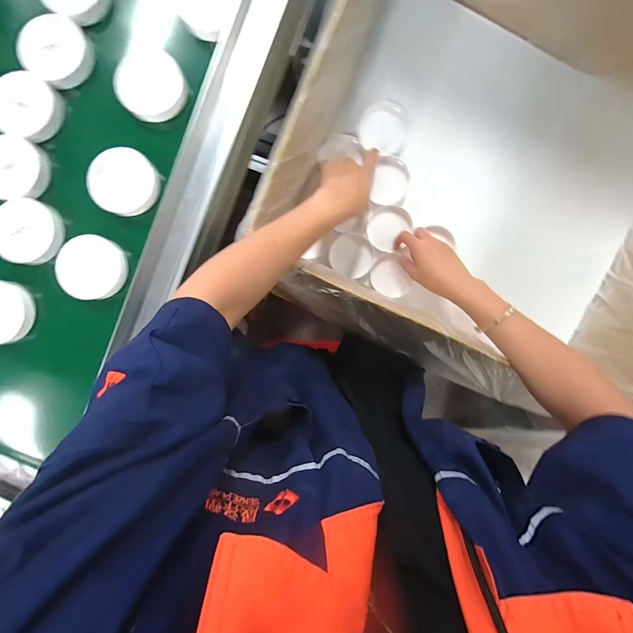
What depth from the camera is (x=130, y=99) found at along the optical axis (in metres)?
0.386

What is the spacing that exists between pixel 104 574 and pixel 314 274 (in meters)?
0.323

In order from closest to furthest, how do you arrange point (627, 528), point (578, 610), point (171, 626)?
point (171, 626) < point (578, 610) < point (627, 528)

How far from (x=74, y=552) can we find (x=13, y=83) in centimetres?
52.4

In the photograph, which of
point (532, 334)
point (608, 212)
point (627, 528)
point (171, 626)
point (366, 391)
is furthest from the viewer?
point (608, 212)

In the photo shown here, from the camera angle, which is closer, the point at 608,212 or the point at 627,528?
the point at 627,528

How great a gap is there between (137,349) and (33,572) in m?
0.124

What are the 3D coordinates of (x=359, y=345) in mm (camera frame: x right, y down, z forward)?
(84, 57, 616)

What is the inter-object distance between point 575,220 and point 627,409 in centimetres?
41.0

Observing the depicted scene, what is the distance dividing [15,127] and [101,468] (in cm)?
46.9

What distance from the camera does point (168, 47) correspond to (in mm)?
387

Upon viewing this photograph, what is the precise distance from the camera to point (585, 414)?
0.331 metres

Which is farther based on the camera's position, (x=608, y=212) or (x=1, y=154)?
(x=608, y=212)

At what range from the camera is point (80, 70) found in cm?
40.3

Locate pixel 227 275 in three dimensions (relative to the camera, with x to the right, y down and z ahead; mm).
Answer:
(-89, -41, 312)

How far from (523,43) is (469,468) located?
0.601m

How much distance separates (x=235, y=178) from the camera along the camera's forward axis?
44.2 cm

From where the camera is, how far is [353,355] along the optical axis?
0.589m

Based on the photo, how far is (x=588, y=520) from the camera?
0.739 ft

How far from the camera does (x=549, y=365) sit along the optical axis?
1.175ft

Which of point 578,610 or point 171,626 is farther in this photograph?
point 578,610

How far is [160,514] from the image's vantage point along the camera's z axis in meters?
0.164

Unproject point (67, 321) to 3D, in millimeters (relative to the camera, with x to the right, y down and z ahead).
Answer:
(-564, 12, 710)
